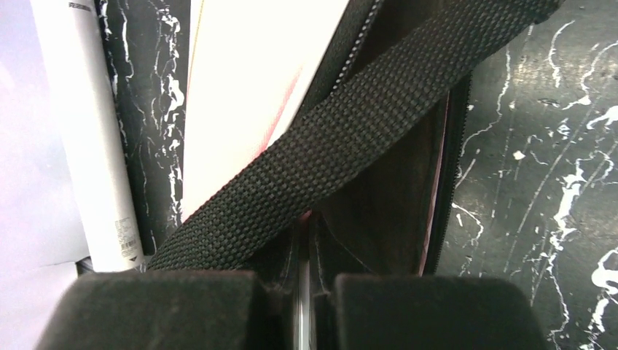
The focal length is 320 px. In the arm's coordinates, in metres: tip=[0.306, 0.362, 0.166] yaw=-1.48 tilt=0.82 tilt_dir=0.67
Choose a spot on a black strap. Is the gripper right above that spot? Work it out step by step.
Black strap: pixel (339, 136)
Where the gripper would land: (393, 171)
Offset right in the image ≈ 0.035 m (measured in the arm's xy plane; from this camera angle, the point appears left of the landing spot)
Offset up in the image ≈ 0.043 m
Image right, in the arm's axes = (cos(yaw), sin(yaw)) = (cos(-1.48), sin(-1.48)) = (0.091, -0.996)
Image up, in the arm's axes = (-sin(yaw), cos(yaw)) = (0.996, 0.091)
Move = offset right · image right + offset up · image up = 0.035 · (0.091, -0.996) + 0.043 · (0.996, 0.091) = (0.046, -0.031) m
Target = tip + move = (0.306, 0.362) + (0.046, -0.031) = (0.352, 0.331) m
Length of the move = √(0.046² + (-0.031)²) = 0.055 m
Lined up (within 0.02 m)? 0.055 ≥ 0.02, so no
